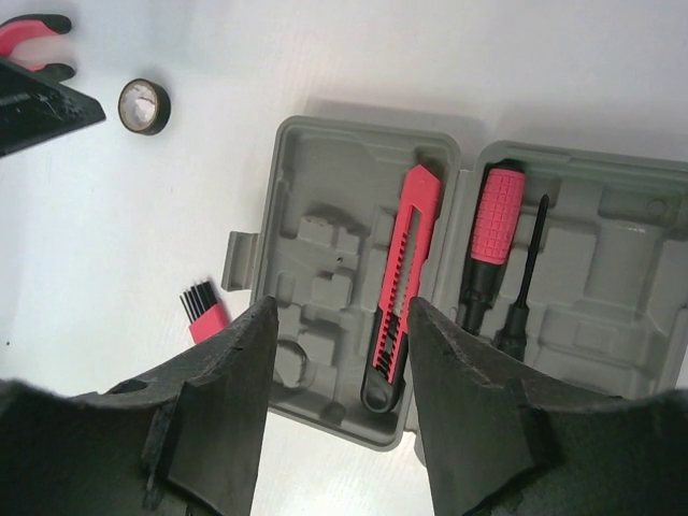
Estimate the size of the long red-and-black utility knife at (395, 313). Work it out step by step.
Physical size: about 15.8 cm
Edges: (376, 412), (424, 167)
Size in pixels = sqrt((424 - 376)^2 + (412 - 167)^2) = 250 px
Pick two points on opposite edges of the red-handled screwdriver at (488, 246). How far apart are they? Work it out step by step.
Physical size: about 2.1 cm
Edges: (472, 242), (508, 252)
Size in pixels = sqrt((508 - 472)^2 + (252 - 242)^2) = 37 px
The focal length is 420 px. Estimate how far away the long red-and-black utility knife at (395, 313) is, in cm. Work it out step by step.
Depth = focal length * physical size / size in pixels = 420 * 15.8 / 250 = 26.5 cm
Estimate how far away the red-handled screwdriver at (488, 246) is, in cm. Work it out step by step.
Depth = focal length * physical size / size in pixels = 420 * 2.1 / 37 = 23.8 cm
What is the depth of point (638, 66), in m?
0.23
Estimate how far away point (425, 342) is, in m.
0.12
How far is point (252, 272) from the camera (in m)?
0.29
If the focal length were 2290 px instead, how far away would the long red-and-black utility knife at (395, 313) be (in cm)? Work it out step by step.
Depth = focal length * physical size / size in pixels = 2290 * 15.8 / 250 = 144.7 cm
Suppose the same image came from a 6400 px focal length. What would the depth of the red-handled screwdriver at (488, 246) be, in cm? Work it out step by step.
Depth = focal length * physical size / size in pixels = 6400 * 2.1 / 37 = 363.2 cm
